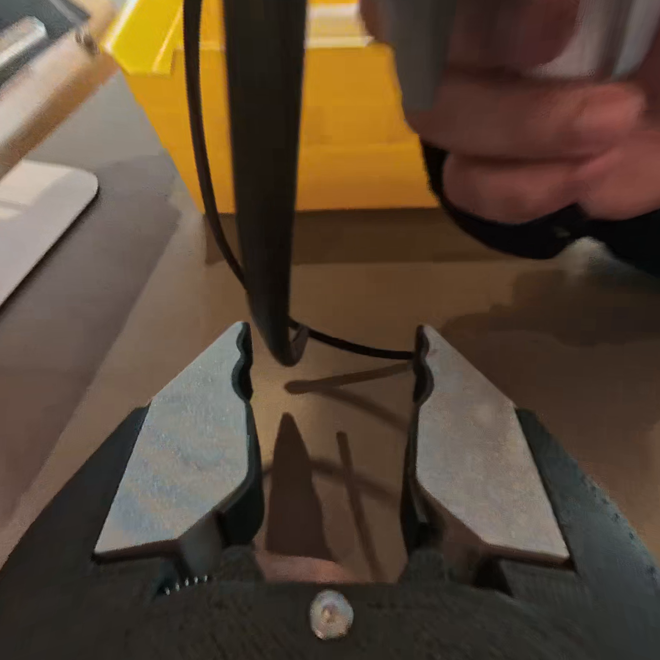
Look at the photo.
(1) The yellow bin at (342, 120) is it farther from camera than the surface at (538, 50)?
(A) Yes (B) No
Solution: A
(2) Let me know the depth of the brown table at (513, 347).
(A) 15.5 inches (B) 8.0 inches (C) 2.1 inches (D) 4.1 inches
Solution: B
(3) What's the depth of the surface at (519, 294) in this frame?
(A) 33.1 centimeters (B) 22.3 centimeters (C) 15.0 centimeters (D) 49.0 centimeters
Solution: B
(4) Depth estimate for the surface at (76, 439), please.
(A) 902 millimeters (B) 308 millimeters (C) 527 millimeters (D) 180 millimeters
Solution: D
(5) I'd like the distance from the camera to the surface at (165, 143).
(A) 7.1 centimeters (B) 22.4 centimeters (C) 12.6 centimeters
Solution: B
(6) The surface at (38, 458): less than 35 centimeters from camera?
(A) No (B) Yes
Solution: B
